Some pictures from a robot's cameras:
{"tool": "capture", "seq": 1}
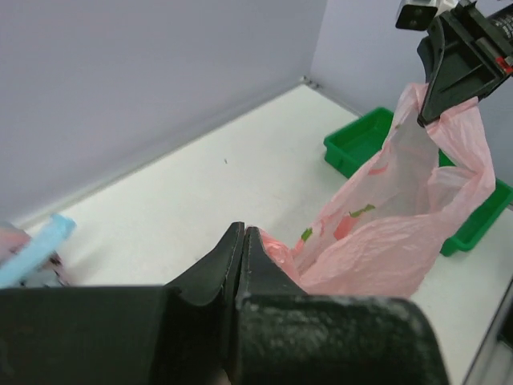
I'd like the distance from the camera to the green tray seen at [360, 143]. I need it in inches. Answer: 32.8 inches
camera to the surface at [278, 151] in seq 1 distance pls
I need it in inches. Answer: 30.7 inches
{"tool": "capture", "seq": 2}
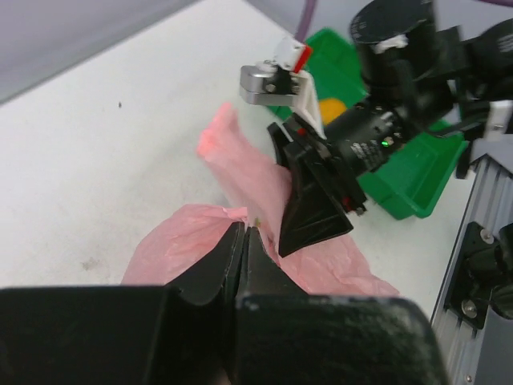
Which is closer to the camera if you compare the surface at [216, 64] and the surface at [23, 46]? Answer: The surface at [23, 46]
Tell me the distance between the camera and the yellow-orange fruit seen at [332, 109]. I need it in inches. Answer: 21.7 inches
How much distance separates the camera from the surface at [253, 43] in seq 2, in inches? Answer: 25.9 inches
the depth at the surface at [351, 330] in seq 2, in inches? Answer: 1.2 inches
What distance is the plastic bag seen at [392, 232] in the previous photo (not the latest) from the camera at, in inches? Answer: 12.3 inches
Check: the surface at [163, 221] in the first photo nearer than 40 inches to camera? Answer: Yes
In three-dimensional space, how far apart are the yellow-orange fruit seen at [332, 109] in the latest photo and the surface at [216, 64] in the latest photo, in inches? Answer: 9.4 inches
